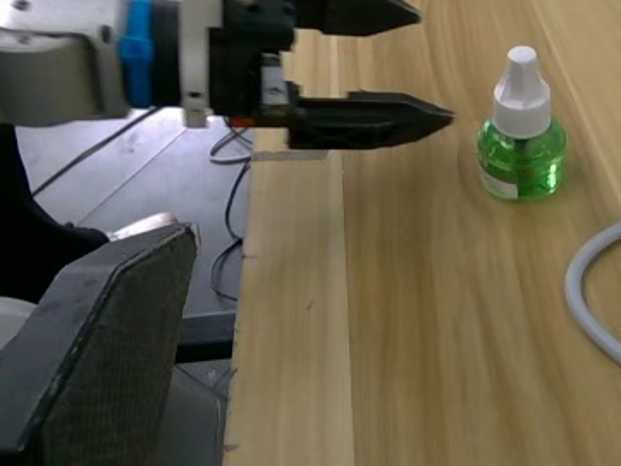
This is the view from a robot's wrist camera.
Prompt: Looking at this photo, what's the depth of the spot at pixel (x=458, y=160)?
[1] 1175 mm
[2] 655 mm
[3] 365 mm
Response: 3

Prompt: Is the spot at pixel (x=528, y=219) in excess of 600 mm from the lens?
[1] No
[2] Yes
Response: 1

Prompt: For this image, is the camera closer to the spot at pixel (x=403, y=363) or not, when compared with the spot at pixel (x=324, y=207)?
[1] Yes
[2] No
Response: 1

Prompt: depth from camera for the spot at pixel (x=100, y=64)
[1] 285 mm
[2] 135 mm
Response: 1

